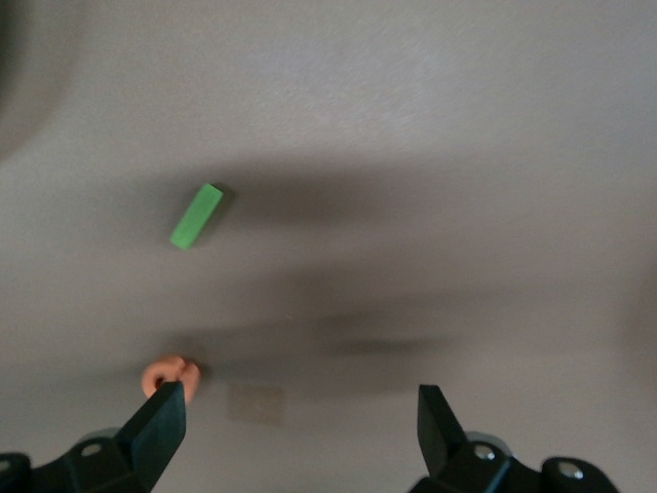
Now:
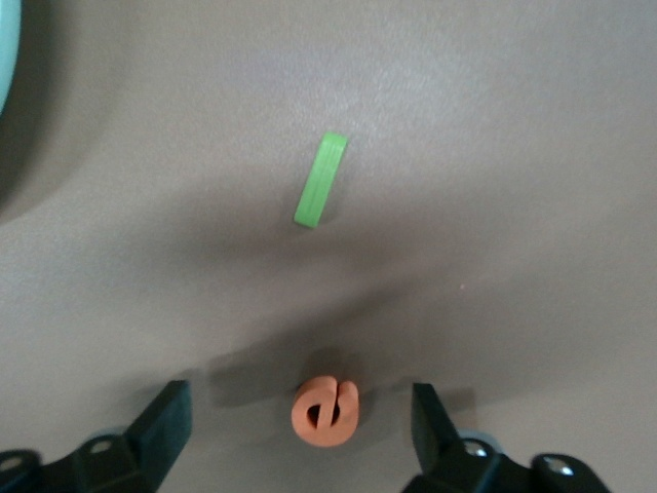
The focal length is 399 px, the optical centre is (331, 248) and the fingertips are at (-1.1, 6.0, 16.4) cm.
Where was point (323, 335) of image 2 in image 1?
[180, 326]
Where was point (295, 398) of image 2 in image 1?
[149, 369]
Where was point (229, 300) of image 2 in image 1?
[113, 284]
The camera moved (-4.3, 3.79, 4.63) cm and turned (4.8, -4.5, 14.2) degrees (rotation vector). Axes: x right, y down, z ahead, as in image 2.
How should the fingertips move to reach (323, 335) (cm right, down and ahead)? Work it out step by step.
In image 1: (180, 326)
Lens distortion: small
Without the rotation = (180, 326) rotated by (-4.8, 4.5, -14.2) degrees = (239, 390)
Shift in x = 239 − 323 = -84 px
Pixels from centre = 239 − 331 = -92 px
Depth = (focal length × move right − pixels from centre × move ahead) / shift = (399 × (-4.3) − (-92) × 4.63) / (-84) = (-1715.7 − (-425.96)) / (-84) = -1289.74 / (-84) = 15.4 cm
Right of the camera = (x − centre x) × depth / focal length = (323 − 331) × 15.4 / 399 = -0.3 cm
Down from the camera = (y − centre y) × depth / focal length = (335 − 248) × 15.4 / 399 = 3.4 cm
Offset = (right, down, depth) − fingertips = (-0.3, 3.4, 15.4) − (-1.1, 6.0, 16.4) = (0.8, -2.6, -1.0) cm
Is that point where the fingertips would close? no
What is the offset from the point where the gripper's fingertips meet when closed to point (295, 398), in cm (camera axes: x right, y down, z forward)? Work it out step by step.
In image 1: (149, 369)
Lens distortion: small
Without the rotation = (149, 369) rotated by (-4.8, 4.5, -14.2) degrees = (219, 440)
Shift in x = 219 − 295 = -76 px
Pixels from centre = 219 − 331 = -112 px
Depth = (focal length × move right − pixels from centre × move ahead) / shift = (399 × (-4.3) − (-112) × 4.63) / (-76) = (-1715.7 − (-518.56)) / (-76) = -1197.14 / (-76) = 15.8 cm
Right of the camera = (x − centre x) × depth / focal length = (295 − 331) × 15.8 / 399 = -1.4 cm
Down from the camera = (y − centre y) × depth / focal length = (398 − 248) × 15.8 / 399 = 5.9 cm
Offset = (right, down, depth) − fingertips = (-1.4, 5.9, 15.8) − (-1.1, 6.0, 16.4) = (-0.3, -0.1, -0.6) cm
Is that point where the fingertips would close? yes
